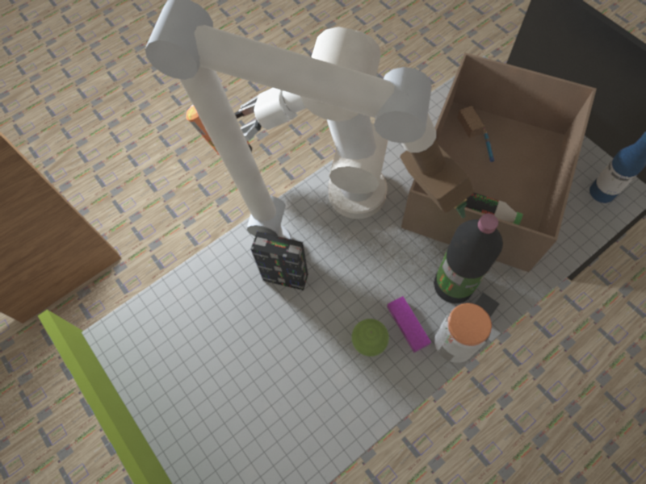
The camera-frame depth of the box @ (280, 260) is 103.4 centimetres.
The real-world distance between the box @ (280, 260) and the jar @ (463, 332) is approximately 37.2 centimetres.
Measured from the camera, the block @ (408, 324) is 110.8 centimetres away.
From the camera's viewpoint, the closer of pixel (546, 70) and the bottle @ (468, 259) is the bottle @ (468, 259).
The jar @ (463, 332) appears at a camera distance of 96.8 centimetres.
